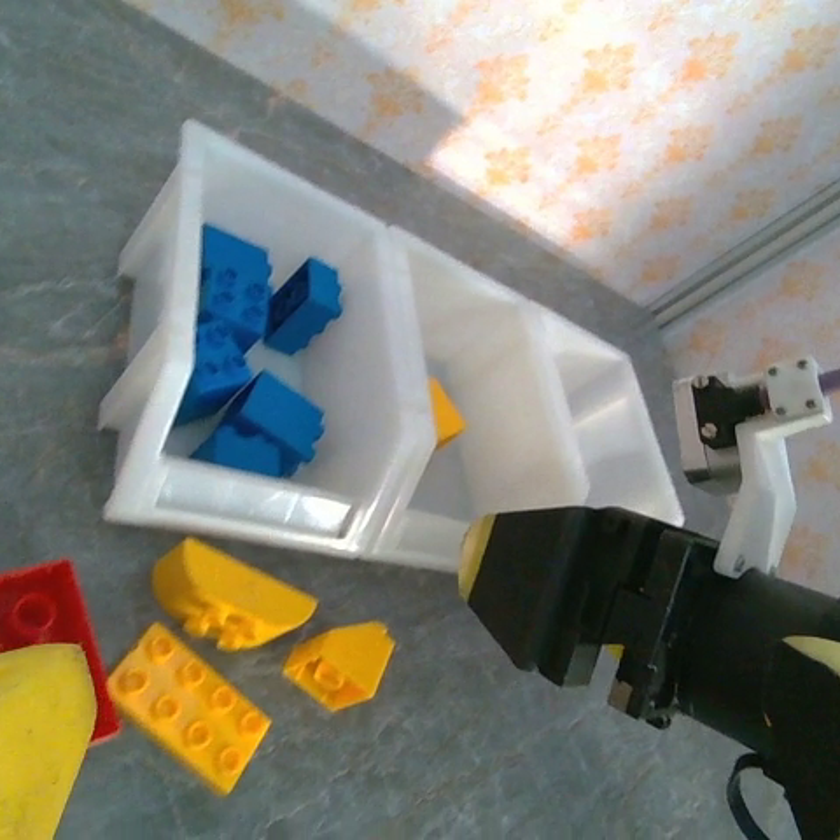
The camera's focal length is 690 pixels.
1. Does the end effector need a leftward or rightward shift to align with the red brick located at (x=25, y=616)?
left
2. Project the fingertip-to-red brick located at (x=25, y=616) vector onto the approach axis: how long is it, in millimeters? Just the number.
110
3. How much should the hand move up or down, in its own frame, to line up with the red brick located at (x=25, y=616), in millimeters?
down by 90
